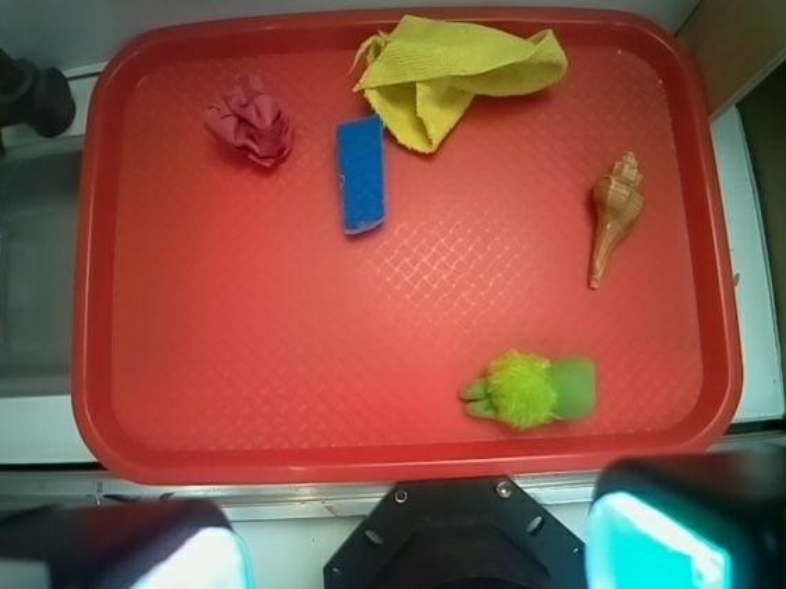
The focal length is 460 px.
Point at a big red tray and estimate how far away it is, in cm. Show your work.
Position in the image: (277, 405)
Edges: (76, 257), (725, 233)
Size in pixels = √((725 − 76)² + (257 − 233)²) = 649 px
Real size ≈ 40.7 cm
Depth = focal length × real size / size in pixels = 460 × 40.7 / 649 = 28.8 cm
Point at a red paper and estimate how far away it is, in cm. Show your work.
Position in the image: (251, 123)
Edges: (230, 145), (277, 103)
Size in pixels = √((277 − 230)² + (145 − 103)²) = 63 px
Real size ≈ 3.8 cm
Depth = focal length × real size / size in pixels = 460 × 3.8 / 63 = 27.7 cm
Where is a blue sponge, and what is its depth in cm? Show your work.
Position in the image: (362, 173)
Edges: (359, 121), (362, 232)
Size in pixels = √((362 − 359)² + (232 − 121)²) = 111 px
Real size ≈ 6.9 cm
Depth = focal length × real size / size in pixels = 460 × 6.9 / 111 = 28.6 cm
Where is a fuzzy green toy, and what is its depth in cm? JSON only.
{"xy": [532, 390], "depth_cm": 25.3}
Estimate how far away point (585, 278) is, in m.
0.29
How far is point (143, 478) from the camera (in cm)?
26.5
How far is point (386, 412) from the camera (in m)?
0.28
